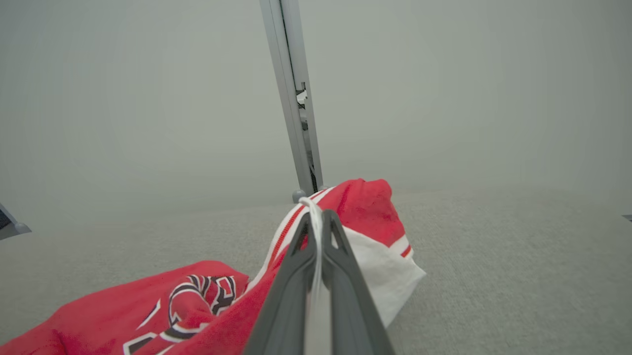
how far between the surface at (277, 65) and the surface at (492, 31)
a) 0.407 m b) 0.821 m c) 0.202 m
a
What's the camera depth reading for the surface at (136, 70)?
a) 0.236 m b) 0.496 m
b
Which object lies further away from the lens, the surface at (525, 311) or the surface at (492, 31)?
a) the surface at (525, 311) b) the surface at (492, 31)
b
What distance is the surface at (420, 53) from the camera at?
a) 0.214 m b) 0.466 m
b
